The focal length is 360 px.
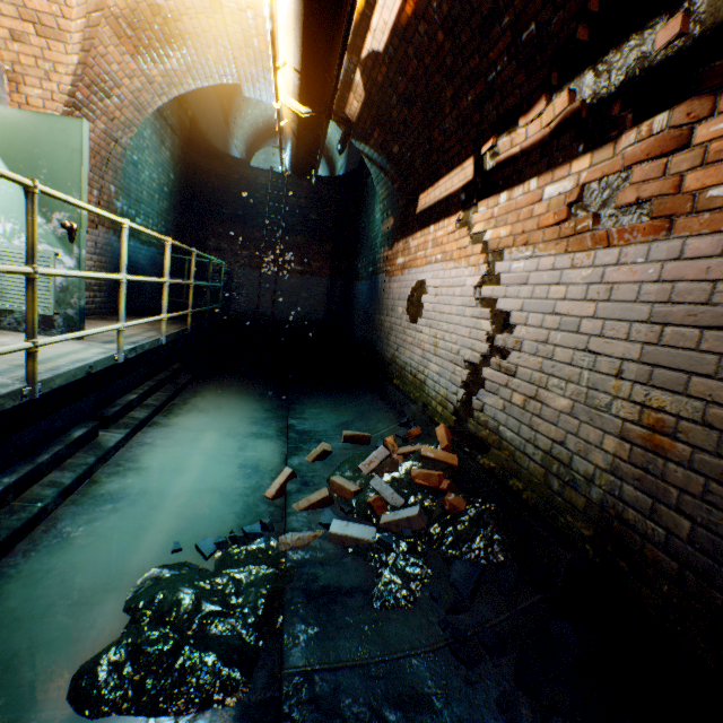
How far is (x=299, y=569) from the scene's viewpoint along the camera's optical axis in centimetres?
226

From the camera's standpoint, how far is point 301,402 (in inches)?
222

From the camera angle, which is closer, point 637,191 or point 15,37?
point 637,191

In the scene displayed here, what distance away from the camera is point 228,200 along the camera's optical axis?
10.0 m

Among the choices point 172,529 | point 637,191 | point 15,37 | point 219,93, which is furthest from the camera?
point 219,93

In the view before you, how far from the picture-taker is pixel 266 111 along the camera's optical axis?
16172 mm

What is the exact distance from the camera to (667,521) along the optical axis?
1497 mm

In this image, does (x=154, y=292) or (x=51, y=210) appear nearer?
(x=51, y=210)

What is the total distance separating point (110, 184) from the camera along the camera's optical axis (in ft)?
18.2

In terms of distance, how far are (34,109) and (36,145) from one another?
807mm

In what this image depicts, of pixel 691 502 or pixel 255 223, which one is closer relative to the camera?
pixel 691 502

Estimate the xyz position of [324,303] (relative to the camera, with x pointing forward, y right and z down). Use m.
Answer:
(10.99, -1.12, -1.77)

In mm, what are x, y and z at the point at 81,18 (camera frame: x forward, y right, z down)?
(3471, -2684, -3292)

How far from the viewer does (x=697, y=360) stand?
4.74 ft

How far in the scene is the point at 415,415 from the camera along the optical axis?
4078 mm

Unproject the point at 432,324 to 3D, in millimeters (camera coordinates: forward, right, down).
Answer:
(4141, 809, -421)

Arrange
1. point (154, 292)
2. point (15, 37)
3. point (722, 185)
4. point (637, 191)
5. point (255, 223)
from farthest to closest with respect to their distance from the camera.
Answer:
1. point (255, 223)
2. point (154, 292)
3. point (15, 37)
4. point (637, 191)
5. point (722, 185)

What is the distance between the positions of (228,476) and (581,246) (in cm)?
338

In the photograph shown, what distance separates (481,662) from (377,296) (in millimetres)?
5837

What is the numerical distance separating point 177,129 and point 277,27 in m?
5.64

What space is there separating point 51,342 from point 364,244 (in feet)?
23.9

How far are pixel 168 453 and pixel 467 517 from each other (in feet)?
9.85

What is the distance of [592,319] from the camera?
196 cm
